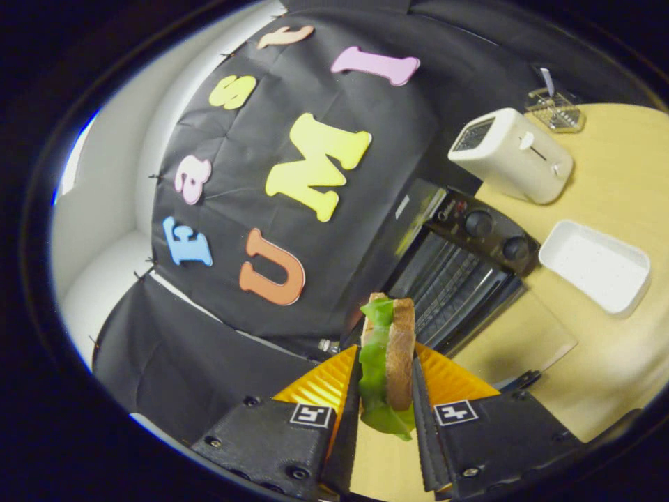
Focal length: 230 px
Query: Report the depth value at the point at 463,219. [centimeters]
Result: 22.6 centimeters
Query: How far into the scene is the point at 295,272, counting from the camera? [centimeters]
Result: 88.7 centimeters
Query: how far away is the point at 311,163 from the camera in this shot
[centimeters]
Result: 71.0 centimeters
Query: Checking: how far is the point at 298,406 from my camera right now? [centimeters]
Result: 6.7 centimeters
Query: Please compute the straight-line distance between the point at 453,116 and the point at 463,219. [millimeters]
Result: 548 millimeters
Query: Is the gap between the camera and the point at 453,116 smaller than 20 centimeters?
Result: no
